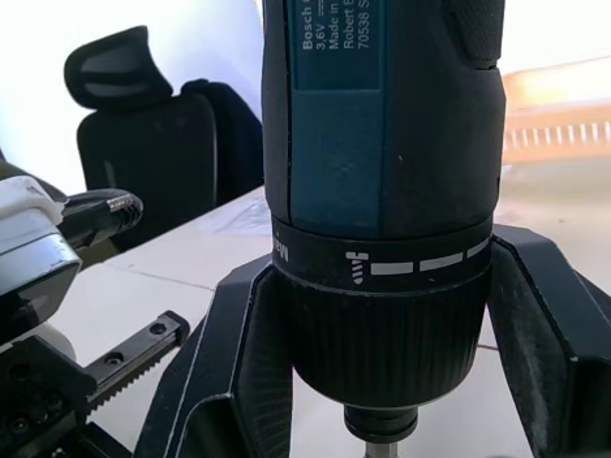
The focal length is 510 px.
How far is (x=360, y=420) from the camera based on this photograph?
0.09m

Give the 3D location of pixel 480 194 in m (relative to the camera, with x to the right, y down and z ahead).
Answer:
(0.026, -0.005, 0.074)

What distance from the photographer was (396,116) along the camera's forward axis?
0.220 feet

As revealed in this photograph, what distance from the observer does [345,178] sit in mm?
70

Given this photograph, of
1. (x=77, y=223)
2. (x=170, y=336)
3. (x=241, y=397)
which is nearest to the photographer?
(x=241, y=397)

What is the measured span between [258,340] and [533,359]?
38mm

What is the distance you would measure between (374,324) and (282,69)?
0.04 meters

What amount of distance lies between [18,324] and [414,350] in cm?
8.4

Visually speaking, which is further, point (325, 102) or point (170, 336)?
point (170, 336)

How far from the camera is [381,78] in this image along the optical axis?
6.6 centimetres

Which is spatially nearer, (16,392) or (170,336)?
(16,392)

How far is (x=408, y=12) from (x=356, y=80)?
1.0 cm

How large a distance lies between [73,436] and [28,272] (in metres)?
0.06

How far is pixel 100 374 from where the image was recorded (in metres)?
0.15

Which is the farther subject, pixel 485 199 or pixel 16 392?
pixel 16 392

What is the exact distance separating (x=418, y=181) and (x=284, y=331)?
0.120 feet

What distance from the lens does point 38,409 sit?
129 mm

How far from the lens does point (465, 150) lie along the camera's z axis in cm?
7.0

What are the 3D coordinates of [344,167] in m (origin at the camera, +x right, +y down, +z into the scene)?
(0.005, -0.009, 0.070)

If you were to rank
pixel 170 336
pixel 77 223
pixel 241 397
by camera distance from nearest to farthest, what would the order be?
pixel 241 397
pixel 77 223
pixel 170 336

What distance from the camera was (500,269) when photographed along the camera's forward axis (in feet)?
0.27

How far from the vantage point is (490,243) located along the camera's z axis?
0.08 meters

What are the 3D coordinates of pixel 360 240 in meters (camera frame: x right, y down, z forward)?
(0.008, 0.002, 0.071)
